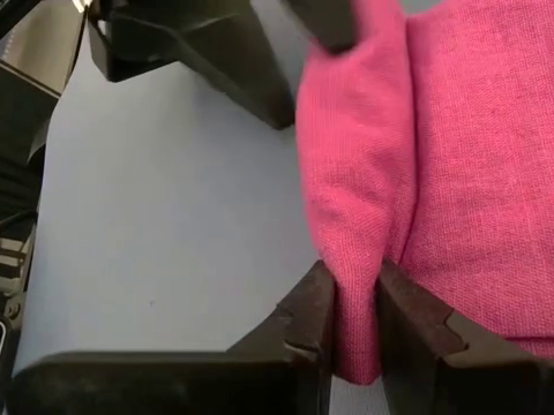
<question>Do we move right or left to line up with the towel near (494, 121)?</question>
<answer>Right.</answer>
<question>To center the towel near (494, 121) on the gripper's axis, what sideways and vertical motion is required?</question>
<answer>1.5 inches to the right and 1.7 inches up.</answer>
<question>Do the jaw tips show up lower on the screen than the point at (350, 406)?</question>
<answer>No.</answer>
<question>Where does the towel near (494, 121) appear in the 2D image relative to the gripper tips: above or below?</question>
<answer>Above.</answer>
